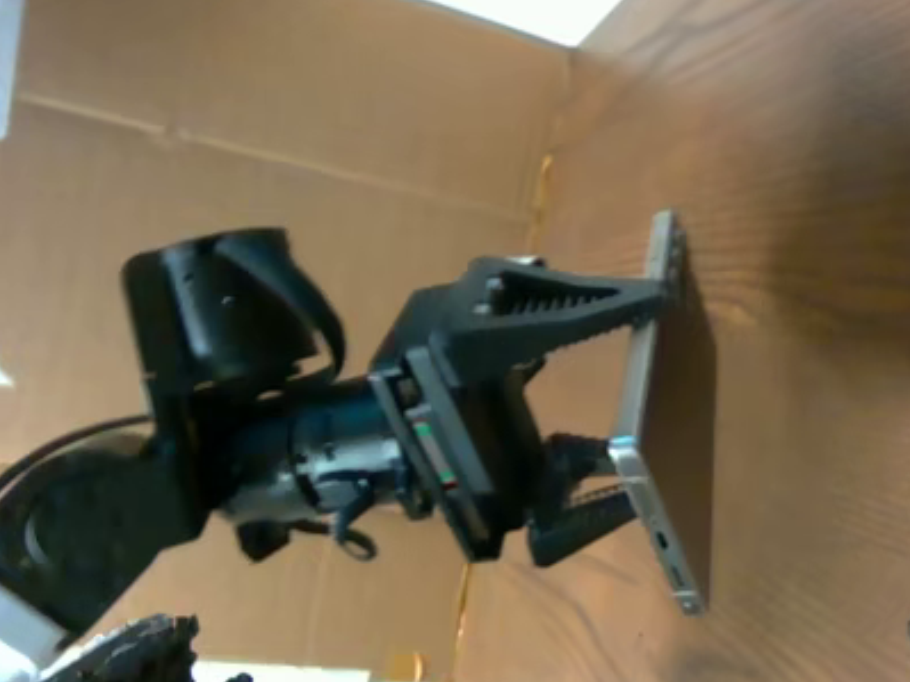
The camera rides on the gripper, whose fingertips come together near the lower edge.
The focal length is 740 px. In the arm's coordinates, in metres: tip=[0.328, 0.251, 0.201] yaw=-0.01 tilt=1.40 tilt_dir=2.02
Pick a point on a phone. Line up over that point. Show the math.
Phone: pixel (669, 413)
Spot straight below the gripper: right of the image
Error right in the image ≈ -0.082 m
Error up in the image ≈ 0.113 m
Image right, in the arm's axes = (cos(yaw), sin(yaw)) = (cos(-0.01), sin(-0.01)) = (1.000, -0.010)
Image up, in the arm's axes = (-sin(yaw), cos(yaw)) = (0.010, 1.000)
Move = error right × image right + error up × image up = -0.082 × (1.000, -0.010) + 0.113 × (0.010, 1.000) = (-0.081, 0.114) m
Target = tip + move = (0.328, 0.251) + (-0.081, 0.114) = (0.247, 0.365) m
Distance to move = √((-0.081)² + 0.114²) = 0.140 m
Lined up already (within 0.02 m)? 0.140 ≥ 0.02, so no
